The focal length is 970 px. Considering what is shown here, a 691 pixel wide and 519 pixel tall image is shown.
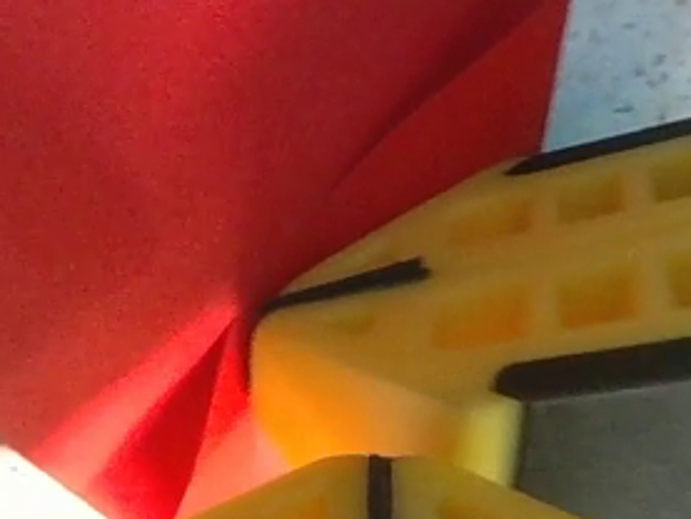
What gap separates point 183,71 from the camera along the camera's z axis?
0.100 meters

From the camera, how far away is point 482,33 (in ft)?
0.419

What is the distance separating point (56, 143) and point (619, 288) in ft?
0.190

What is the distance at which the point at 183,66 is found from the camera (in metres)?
0.099

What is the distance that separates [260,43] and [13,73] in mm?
28

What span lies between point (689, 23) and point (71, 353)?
120 mm

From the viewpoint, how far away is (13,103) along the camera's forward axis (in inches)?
3.49

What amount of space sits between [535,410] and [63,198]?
0.049 meters

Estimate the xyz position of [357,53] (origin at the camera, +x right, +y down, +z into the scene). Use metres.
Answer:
(0.001, -0.025, 0.115)

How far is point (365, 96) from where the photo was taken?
11.8cm

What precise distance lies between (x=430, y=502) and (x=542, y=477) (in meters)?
0.013

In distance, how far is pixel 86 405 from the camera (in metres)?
0.105

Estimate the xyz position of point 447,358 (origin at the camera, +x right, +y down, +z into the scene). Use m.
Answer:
(0.010, 0.009, 0.095)

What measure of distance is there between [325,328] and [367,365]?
10mm

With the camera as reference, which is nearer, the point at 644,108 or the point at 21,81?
the point at 21,81

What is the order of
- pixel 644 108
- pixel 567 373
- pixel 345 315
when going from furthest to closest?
pixel 644 108
pixel 345 315
pixel 567 373

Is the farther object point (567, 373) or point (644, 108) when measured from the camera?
point (644, 108)

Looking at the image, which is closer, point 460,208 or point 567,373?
point 567,373

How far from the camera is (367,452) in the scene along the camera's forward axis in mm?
101

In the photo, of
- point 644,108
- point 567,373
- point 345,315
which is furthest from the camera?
point 644,108

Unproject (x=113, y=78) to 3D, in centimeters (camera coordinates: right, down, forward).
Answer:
(-2.3, -1.8, 9.4)

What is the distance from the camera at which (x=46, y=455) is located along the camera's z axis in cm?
10.4

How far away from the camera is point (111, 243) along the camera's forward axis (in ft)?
0.330
